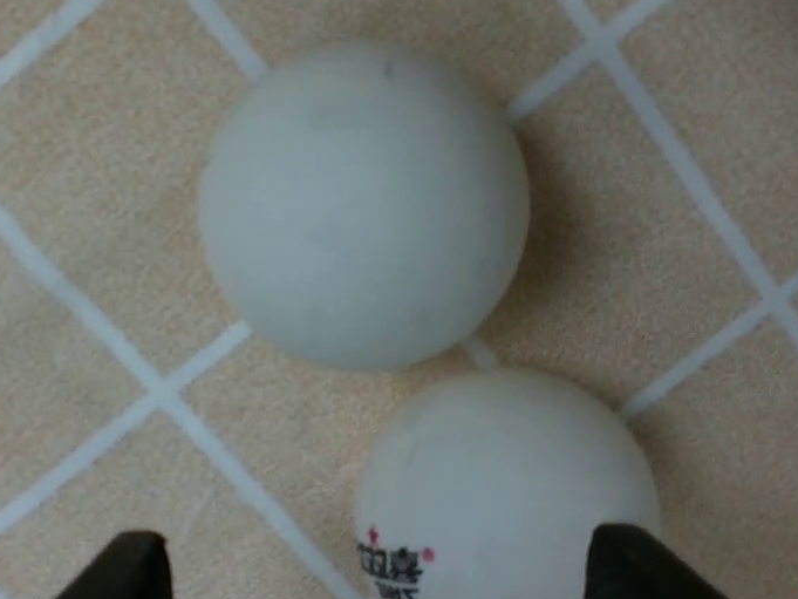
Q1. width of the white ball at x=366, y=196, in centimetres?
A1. Side to side, the width of the white ball at x=366, y=196 is about 3.7 centimeters.

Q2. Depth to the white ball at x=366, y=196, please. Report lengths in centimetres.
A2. In camera coordinates, the white ball at x=366, y=196 has a depth of 11.4 centimeters.

